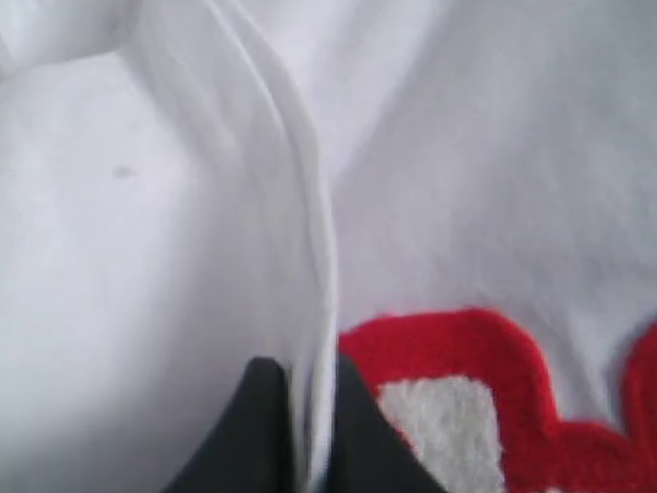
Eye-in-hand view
Input: Is point column 169, row 53 nearer the camera than point column 462, row 400, or is it the reverse? Answer in a sentence.
Output: Checking point column 169, row 53 against point column 462, row 400, the one with less depth is point column 462, row 400.
Input: ok so point column 294, row 64 and point column 622, row 314, which one is further away from the camera in this shot
Answer in a sentence.
Output: Comparing how far point column 294, row 64 and point column 622, row 314 are from the camera, the farther is point column 294, row 64.
Input: What is the depth value of point column 481, row 218 in metres? Answer in a sentence.
Output: The distance between the camera and point column 481, row 218 comes out to 0.133 m.
Input: What distance separates point column 54, row 329 from the camera in metres? Answer in a sentence.
Output: The distance between the camera and point column 54, row 329 comes out to 0.151 m.
Input: what depth is point column 285, row 96 at
[metres] Answer in a sentence.
Output: The camera is separated from point column 285, row 96 by 0.149 m.
Input: In the actual world, point column 169, row 53 is how far from point column 481, row 218 in metres? Answer in a sentence.
Output: The direct distance between point column 169, row 53 and point column 481, row 218 works out to 0.081 m.
